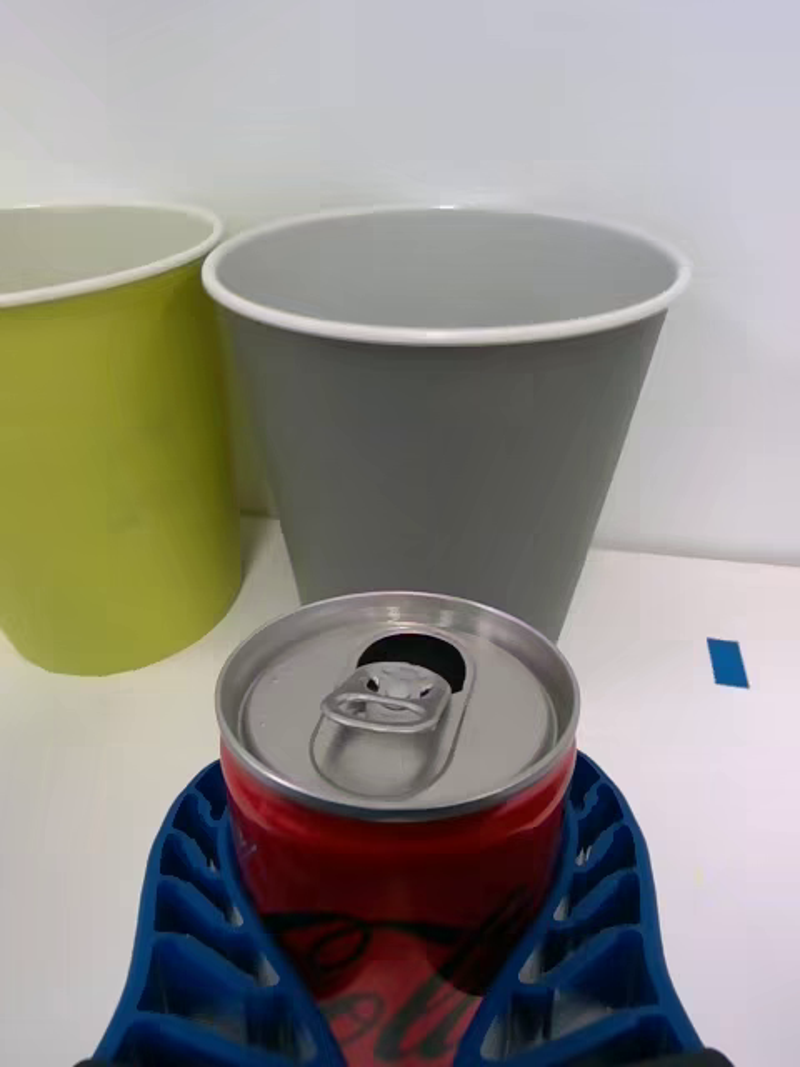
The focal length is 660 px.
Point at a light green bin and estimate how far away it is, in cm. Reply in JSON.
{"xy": [100, 434], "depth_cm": 30.0}
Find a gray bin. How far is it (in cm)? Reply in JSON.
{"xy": [442, 434], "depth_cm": 24.0}
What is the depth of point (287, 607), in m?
0.445
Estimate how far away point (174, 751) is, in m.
0.356
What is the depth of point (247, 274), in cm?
31.2
